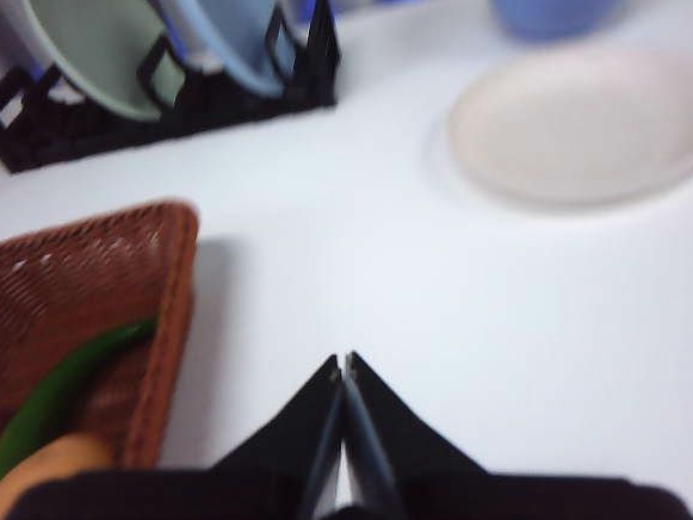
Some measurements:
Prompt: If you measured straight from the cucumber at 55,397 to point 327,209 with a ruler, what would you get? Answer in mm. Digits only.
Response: 244

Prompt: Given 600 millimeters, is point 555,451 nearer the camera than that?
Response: Yes.

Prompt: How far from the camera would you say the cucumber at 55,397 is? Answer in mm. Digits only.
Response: 327

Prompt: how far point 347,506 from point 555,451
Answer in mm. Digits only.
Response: 236

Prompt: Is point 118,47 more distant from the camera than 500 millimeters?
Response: Yes.

